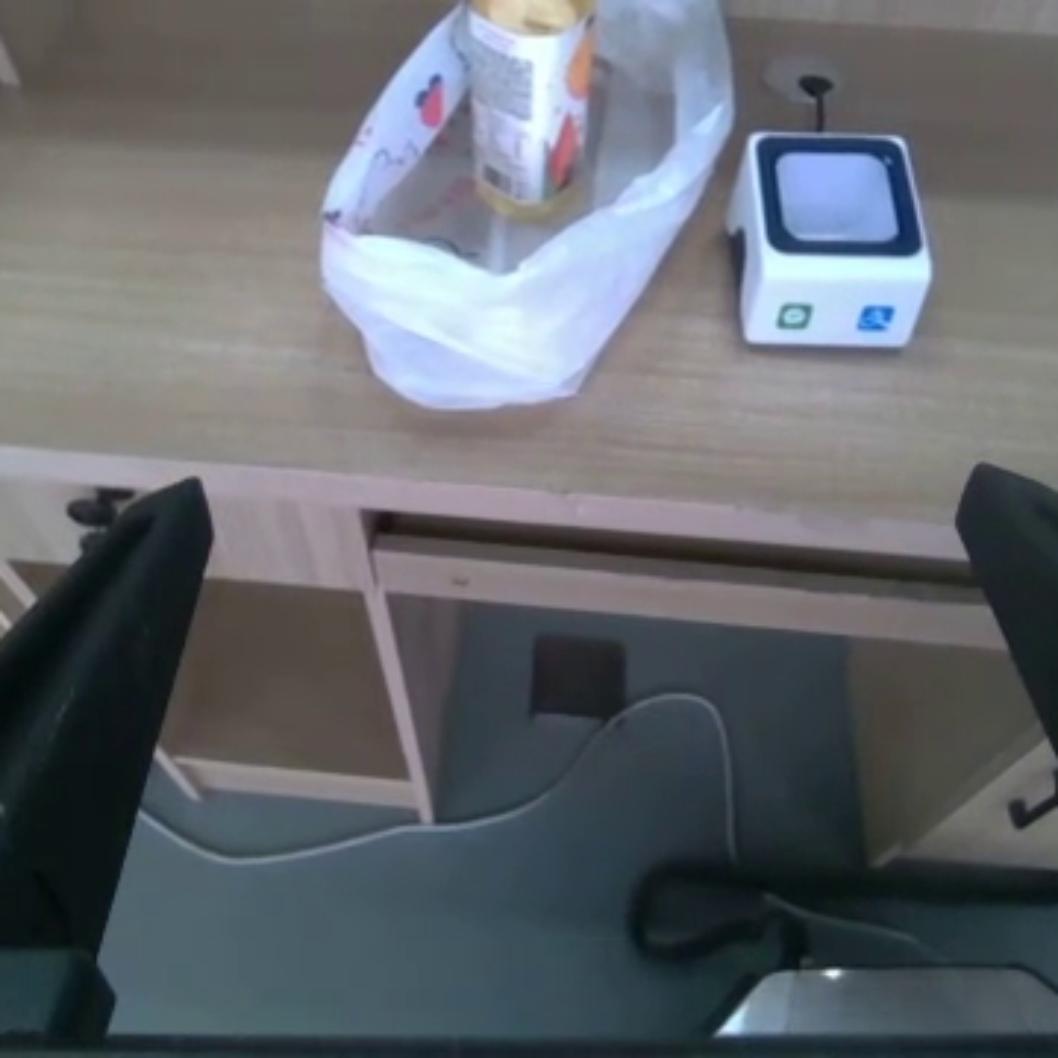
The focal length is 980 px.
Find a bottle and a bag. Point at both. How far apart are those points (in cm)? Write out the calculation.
Bottle: at (512, 74), depth ≈ 54.9 cm
Bag: at (486, 298), depth ≈ 47.3 cm
Offset in the image plane ≈ 14.8 cm
Depth offset = 54.9 - 47.3 = 7.6 cm
Distance = √(offset in the image plane² + depth offset²) = √(14.8² + 7.6²) = 16.6 cm
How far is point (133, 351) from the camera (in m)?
0.57
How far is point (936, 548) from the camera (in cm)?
51.0
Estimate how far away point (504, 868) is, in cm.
111.3
